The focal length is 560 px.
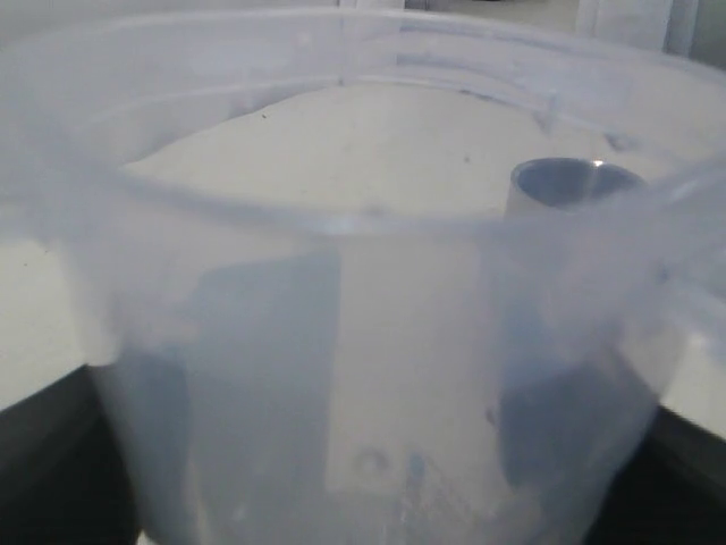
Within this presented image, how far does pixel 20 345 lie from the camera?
0.257 m

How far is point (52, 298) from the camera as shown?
287mm

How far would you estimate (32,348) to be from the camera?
0.836 ft

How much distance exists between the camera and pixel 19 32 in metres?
0.366

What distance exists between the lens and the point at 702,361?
0.256m
